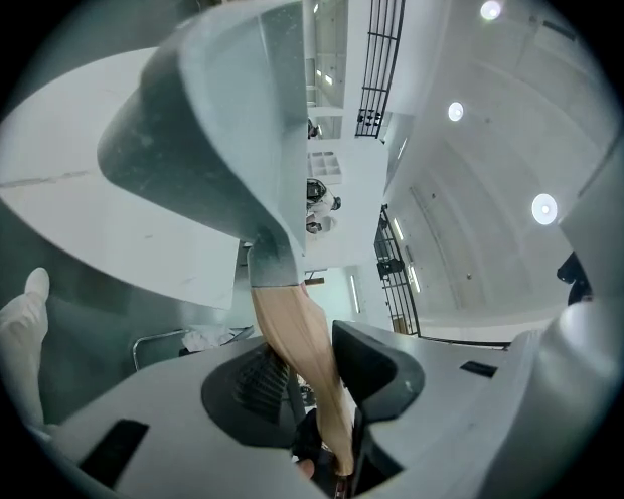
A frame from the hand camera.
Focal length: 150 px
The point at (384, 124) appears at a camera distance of 395.5 centimetres.
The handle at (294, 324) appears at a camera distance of 8.1 centimetres.
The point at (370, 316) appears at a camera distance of 421.8 centimetres.
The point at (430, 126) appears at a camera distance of 333.6 centimetres.
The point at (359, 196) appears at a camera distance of 323.5 centimetres.
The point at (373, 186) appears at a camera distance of 338.4 centimetres.
